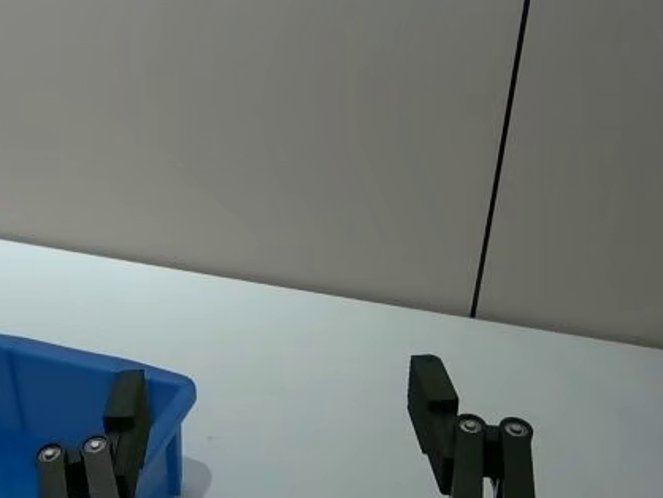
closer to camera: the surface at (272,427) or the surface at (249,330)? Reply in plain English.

That's the surface at (272,427).

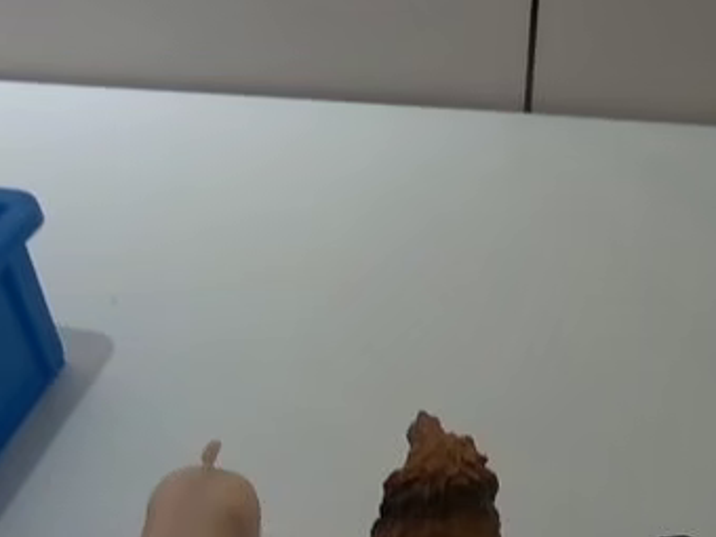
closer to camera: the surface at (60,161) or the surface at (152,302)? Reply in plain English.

That's the surface at (152,302).

